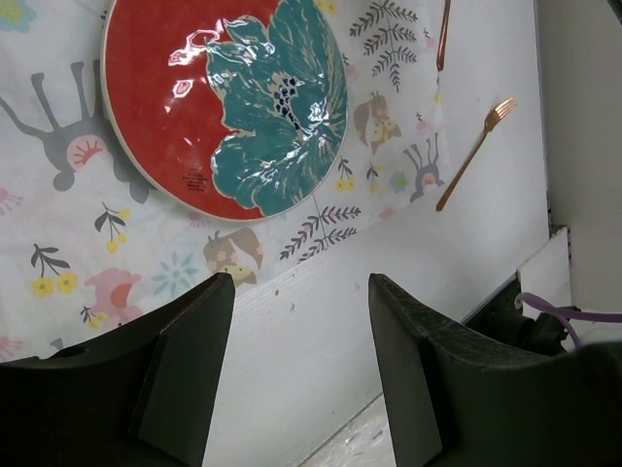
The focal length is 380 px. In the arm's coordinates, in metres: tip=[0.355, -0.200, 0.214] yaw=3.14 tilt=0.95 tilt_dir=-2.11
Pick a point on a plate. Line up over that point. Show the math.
Plate: pixel (225, 97)
Spot straight below the gripper: (169, 237)
Error right in the picture ≈ 0.049 m
Error up in the picture ≈ 0.113 m
Picture right, in the arm's axes = (cos(yaw), sin(yaw)) = (cos(3.14), sin(3.14)) = (-1.000, 0.002)
Picture up, in the arm's axes = (-sin(yaw), cos(yaw)) = (-0.002, -1.000)
Move = error right · picture right + error up · picture up = 0.049 · (-1.000, 0.002) + 0.113 · (-0.002, -1.000) = (-0.049, -0.113) m
New position = tip + move = (0.355, -0.200) + (-0.049, -0.113) = (0.306, -0.313) m
Length of the move = √((-0.049)² + (-0.113)²) = 0.123 m
Already lined up (within 0.02 m)? 0.123 ≥ 0.02, so no
